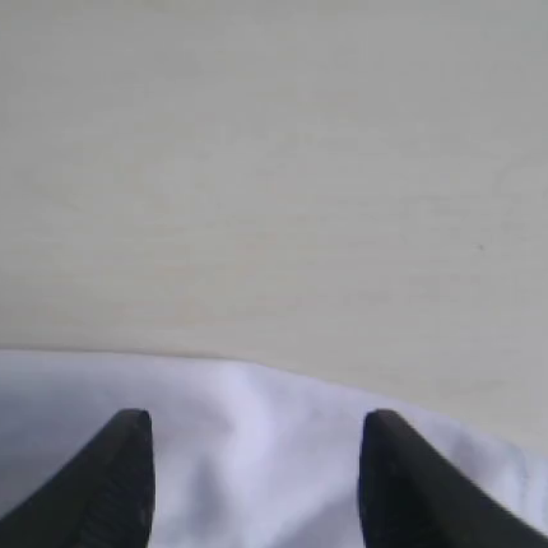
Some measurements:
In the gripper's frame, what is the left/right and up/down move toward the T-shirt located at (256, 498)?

0.2 cm right; 4.5 cm down

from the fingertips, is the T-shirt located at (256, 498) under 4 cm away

nope

